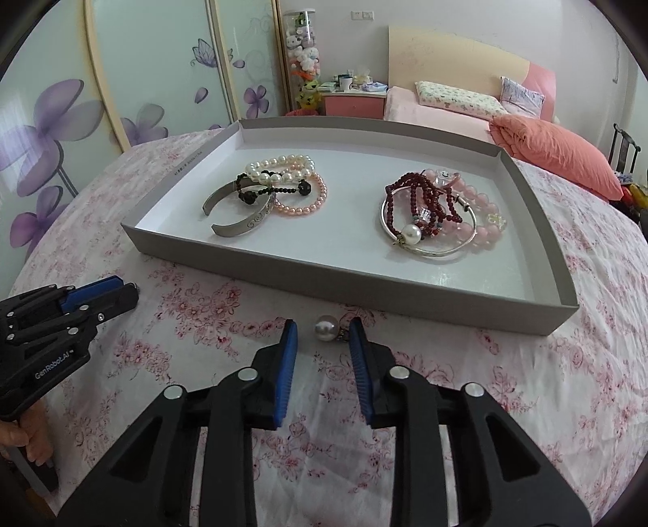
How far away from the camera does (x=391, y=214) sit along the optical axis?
17.6 centimetres

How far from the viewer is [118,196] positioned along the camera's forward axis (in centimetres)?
26.3

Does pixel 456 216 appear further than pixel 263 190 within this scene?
No

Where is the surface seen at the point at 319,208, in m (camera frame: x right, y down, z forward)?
(-0.003, -0.042, 0.192)

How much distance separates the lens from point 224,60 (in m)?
0.994

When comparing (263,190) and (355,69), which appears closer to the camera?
(263,190)

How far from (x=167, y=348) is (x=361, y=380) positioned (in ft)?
0.386

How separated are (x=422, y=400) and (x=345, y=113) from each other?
6.380 feet

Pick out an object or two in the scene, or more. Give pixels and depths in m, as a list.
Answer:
- pearl earring (327, 328): 0.122 m
- grey tray (344, 291): 0.125 m

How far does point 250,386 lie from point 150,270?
0.504ft

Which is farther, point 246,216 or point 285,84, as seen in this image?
point 285,84

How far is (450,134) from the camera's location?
22.1 centimetres

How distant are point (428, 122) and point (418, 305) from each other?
133.3 centimetres

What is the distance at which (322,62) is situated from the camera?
1.566m

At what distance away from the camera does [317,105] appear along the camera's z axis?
1.717 metres

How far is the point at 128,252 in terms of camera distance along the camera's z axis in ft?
0.600

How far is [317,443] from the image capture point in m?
0.093

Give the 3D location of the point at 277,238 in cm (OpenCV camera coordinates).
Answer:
(-3.3, -1.8, 17.6)
